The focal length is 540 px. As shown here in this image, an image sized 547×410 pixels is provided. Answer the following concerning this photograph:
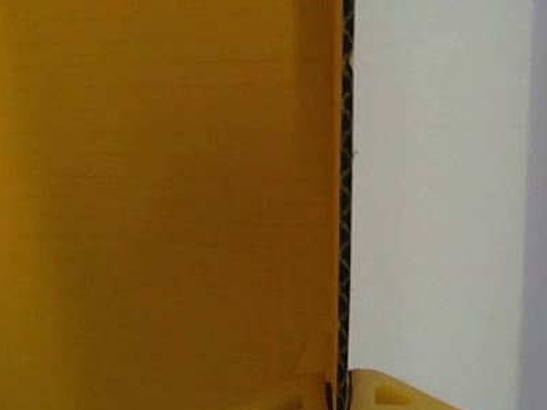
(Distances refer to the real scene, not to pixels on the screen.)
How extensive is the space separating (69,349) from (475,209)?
0.302 meters

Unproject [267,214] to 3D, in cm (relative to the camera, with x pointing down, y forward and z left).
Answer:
(0.2, 12.6, 0.1)

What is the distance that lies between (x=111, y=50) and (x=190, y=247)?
0.050m

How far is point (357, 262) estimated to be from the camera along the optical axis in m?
0.277

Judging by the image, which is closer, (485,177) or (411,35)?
(411,35)

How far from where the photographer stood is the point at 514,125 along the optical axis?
1.349 ft

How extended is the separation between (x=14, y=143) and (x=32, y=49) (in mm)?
23

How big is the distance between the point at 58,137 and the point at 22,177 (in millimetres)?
14

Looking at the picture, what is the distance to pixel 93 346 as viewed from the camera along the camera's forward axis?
0.484 feet

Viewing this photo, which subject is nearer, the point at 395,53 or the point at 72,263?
the point at 72,263

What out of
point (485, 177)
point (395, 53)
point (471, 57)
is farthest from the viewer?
point (485, 177)

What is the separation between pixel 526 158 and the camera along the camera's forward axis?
43.8 centimetres

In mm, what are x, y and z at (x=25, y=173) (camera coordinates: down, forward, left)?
(-8, 140, 61)

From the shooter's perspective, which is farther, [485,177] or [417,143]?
[485,177]

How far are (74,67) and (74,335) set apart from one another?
0.226 ft

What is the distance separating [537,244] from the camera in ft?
1.494

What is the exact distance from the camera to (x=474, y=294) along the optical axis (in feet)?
1.293

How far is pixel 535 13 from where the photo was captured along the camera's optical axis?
0.409 metres

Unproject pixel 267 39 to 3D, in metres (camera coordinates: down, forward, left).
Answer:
(-0.036, 0.118, 0.001)

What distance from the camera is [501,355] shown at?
0.454m

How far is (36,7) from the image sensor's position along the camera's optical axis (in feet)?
0.430

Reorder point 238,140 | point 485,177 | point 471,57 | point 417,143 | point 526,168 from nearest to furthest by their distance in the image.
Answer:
point 238,140
point 417,143
point 471,57
point 485,177
point 526,168
